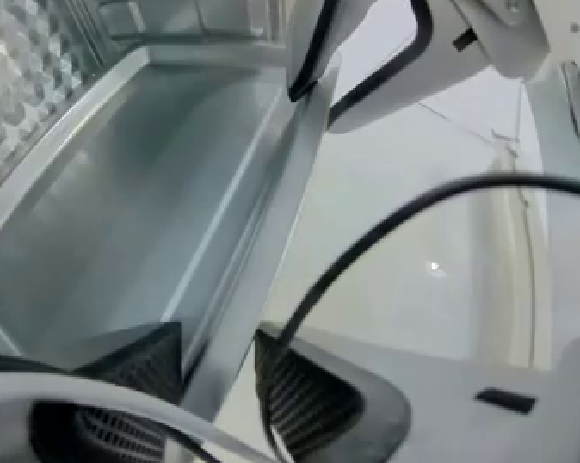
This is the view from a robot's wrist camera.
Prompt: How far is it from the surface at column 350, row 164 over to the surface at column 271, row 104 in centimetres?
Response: Approximately 11.1 cm

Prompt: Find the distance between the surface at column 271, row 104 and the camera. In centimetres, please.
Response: Approximately 17.2 cm

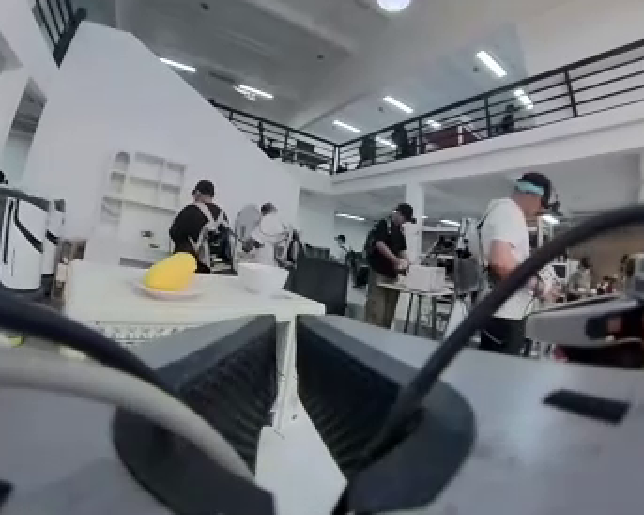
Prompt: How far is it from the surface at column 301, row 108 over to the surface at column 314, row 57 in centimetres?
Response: Approximately 138.1 cm

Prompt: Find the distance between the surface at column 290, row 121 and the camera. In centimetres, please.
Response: Approximately 622.4 cm

